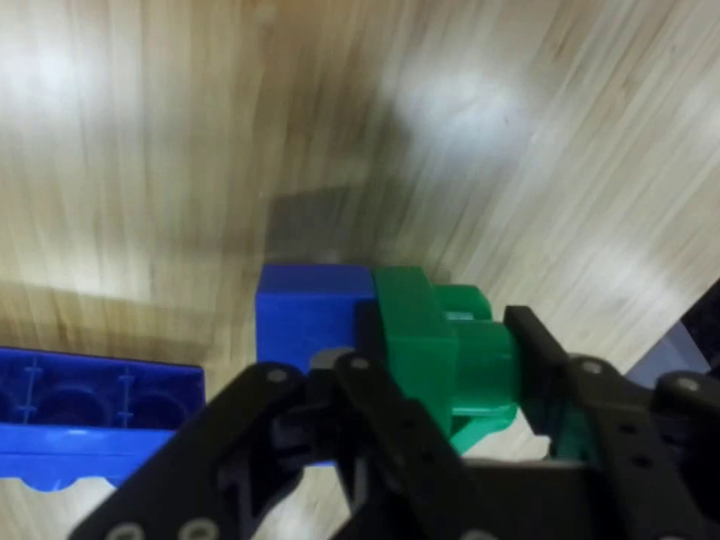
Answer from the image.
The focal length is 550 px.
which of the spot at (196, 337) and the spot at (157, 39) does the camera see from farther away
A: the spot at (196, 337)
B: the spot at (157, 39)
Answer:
A
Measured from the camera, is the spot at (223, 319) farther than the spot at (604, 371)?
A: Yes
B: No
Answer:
A
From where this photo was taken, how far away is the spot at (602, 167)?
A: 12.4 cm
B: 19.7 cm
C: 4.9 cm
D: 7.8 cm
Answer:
B
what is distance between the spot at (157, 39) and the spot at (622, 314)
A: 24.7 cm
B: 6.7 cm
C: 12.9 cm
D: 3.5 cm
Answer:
A
